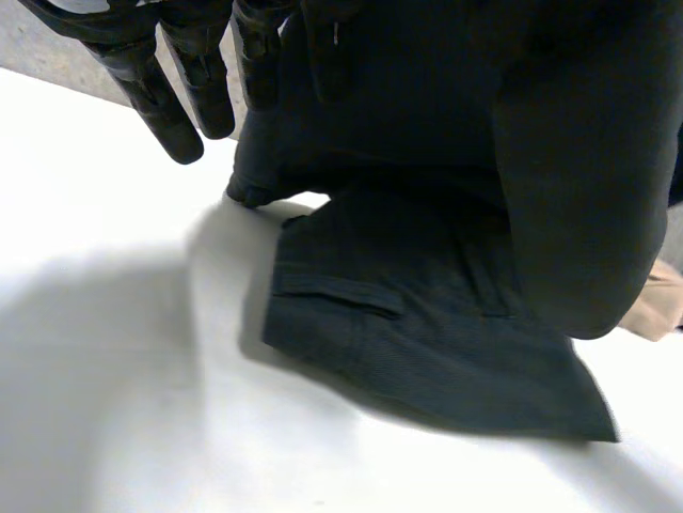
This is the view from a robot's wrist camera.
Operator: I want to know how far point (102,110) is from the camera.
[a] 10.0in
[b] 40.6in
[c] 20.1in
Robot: c
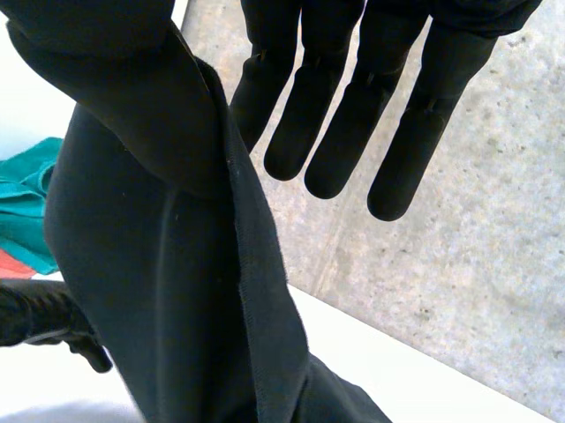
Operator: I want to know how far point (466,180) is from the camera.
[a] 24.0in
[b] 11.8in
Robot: a
